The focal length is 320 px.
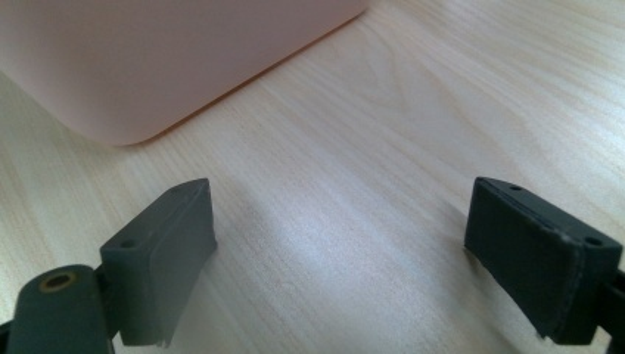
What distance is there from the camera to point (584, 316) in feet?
0.21

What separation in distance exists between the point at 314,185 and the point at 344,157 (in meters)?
0.02

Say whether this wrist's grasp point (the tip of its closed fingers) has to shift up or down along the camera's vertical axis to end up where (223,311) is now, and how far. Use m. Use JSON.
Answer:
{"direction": "down", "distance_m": 0.034}

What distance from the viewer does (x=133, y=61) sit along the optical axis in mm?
97

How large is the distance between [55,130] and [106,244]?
0.323ft

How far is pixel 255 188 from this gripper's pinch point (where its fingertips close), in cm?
2.9

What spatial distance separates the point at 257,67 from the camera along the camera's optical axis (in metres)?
0.13

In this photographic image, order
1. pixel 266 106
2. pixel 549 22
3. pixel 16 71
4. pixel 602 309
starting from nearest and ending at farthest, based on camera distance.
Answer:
pixel 602 309 < pixel 16 71 < pixel 266 106 < pixel 549 22

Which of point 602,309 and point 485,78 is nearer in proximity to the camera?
point 602,309

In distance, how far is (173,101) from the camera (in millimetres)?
117

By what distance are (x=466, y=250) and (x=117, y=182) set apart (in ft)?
0.41

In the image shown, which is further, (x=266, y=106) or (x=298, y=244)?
(x=266, y=106)

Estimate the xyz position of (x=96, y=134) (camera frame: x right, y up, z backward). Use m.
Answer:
(-0.076, 0.015, -0.112)

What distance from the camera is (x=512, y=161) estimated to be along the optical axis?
119 mm

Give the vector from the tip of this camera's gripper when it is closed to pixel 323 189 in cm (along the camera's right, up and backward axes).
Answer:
(-0.5, 0.2, -0.2)

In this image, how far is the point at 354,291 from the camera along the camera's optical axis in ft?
0.32

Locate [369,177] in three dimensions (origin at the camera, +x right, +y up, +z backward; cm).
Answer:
(2.1, 0.0, -11.7)

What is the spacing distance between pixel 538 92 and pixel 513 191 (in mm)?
82

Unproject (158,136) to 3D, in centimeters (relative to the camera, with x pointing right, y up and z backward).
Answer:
(-6.1, 1.6, -12.6)

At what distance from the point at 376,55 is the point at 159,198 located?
0.371ft

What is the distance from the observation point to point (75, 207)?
112mm

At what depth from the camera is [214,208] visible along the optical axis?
112 millimetres

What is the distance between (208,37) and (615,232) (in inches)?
5.90

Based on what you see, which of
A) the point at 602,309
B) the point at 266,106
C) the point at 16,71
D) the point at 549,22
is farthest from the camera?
the point at 549,22

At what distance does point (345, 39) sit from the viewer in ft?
0.50

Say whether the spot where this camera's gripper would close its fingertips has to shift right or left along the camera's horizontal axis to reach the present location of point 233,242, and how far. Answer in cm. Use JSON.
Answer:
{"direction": "left", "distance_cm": 3.5}
